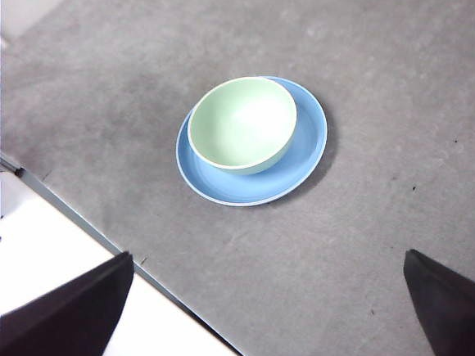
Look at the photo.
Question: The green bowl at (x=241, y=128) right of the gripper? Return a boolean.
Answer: false

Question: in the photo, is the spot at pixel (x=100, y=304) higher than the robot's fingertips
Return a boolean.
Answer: False.

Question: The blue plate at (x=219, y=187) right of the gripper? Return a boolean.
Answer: false

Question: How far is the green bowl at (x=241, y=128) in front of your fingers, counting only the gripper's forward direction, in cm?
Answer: 38.2 centimetres forward.

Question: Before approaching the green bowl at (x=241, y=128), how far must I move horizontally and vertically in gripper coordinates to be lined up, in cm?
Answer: Aligning the claw with the green bowl at (x=241, y=128) in gripper coordinates takes 3.7 centimetres left and 5.0 centimetres down.

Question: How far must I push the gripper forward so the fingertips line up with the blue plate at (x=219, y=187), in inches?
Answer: 12.9 inches more.

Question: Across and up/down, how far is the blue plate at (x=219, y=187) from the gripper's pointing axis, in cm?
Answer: The gripper should go 6.3 centimetres left and 11.4 centimetres down.

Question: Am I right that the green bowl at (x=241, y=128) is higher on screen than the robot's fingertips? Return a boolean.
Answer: True.

